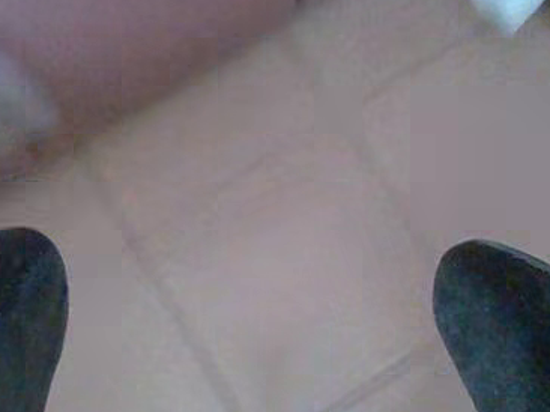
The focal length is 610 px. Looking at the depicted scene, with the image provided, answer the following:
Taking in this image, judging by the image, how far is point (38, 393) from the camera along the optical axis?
3.41 inches

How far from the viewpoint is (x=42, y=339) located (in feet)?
0.287

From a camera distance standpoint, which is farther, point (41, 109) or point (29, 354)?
point (41, 109)

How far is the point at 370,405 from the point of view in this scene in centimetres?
68.1

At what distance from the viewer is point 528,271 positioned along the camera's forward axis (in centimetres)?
8.9

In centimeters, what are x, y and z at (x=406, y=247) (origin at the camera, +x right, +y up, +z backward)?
(15.1, -4.9, -72.4)

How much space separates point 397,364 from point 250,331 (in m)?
0.170

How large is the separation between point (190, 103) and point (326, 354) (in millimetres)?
351

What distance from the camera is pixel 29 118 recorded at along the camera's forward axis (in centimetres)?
58.5

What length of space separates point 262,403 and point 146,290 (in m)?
0.189

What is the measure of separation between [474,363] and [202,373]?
63.3cm

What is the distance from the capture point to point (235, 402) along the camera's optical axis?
68.4 cm

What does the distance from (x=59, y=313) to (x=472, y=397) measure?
0.219 ft

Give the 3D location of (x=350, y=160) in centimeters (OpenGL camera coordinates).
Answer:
(8.9, 5.4, -75.0)

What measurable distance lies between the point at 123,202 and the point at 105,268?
0.277 ft

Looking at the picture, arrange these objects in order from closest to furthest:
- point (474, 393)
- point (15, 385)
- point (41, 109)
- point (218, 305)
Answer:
1. point (15, 385)
2. point (474, 393)
3. point (41, 109)
4. point (218, 305)

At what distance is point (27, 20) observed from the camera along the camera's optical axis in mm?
460

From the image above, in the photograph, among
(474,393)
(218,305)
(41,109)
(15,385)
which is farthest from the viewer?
(218,305)

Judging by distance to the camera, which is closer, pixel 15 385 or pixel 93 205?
pixel 15 385

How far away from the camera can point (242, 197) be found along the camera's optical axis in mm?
743

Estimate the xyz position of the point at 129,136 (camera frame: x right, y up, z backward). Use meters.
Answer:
(-0.183, 0.087, -0.768)

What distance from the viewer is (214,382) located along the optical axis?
2.264 ft
